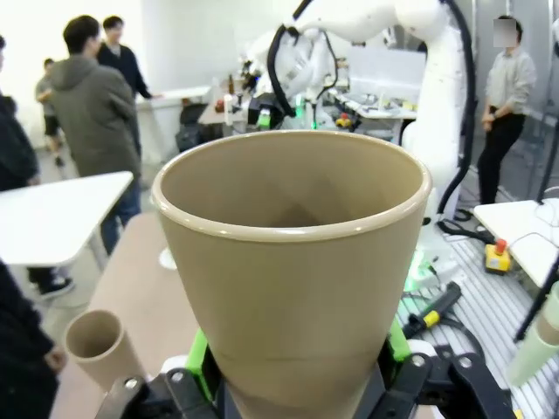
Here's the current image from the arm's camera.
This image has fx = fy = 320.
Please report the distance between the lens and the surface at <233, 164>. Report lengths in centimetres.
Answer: 11.5 cm
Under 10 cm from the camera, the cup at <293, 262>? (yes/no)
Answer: yes
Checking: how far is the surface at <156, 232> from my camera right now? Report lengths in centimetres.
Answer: 79.4 cm
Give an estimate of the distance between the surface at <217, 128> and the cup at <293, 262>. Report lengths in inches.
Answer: 113.4 in
